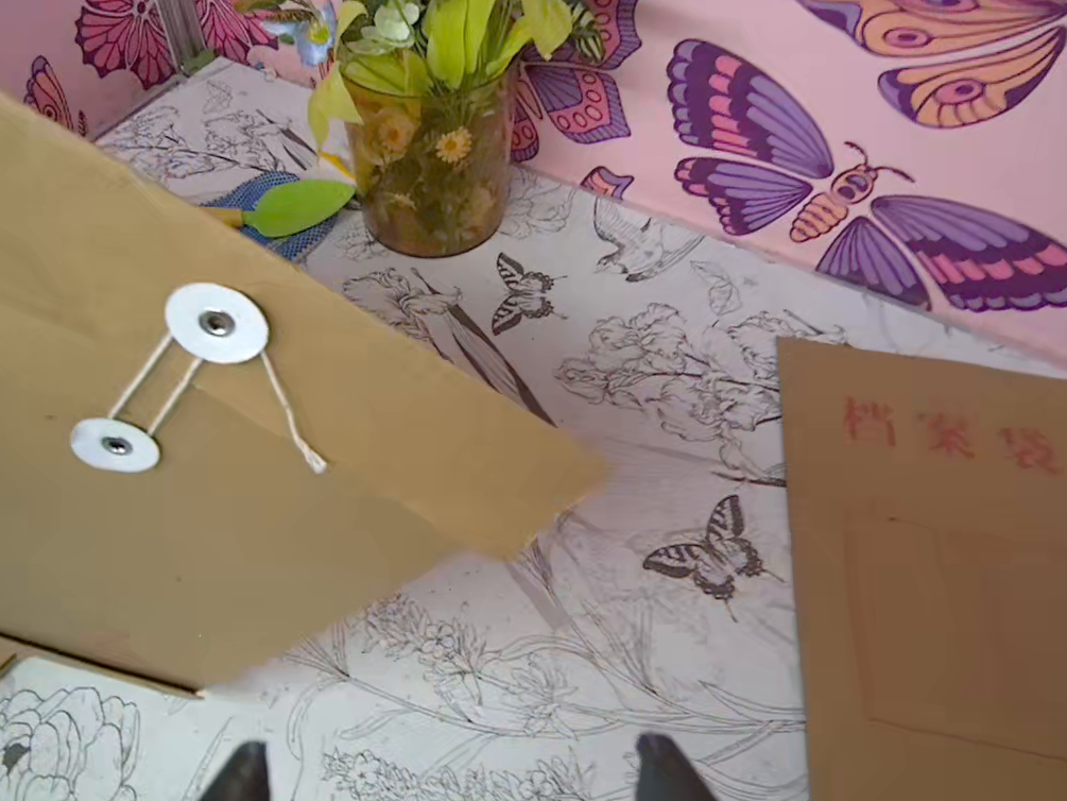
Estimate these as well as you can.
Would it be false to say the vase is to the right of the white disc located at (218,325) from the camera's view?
no
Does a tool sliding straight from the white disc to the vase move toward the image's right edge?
yes
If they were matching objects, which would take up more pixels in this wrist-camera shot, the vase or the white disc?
the white disc
